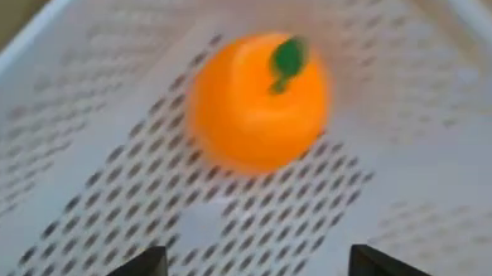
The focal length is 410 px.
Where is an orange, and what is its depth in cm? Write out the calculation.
Location: (259, 97)
Edges: (258, 34), (258, 172)
Size in the image = 172 − 34 = 138 px
Real size ≈ 5.0 cm
Depth = focal length × real size / size in the image = 410 × 5.0 / 138 = 14.9 cm
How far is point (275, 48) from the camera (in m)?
0.146
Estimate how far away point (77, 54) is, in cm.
17.6
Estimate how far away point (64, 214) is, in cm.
17.3
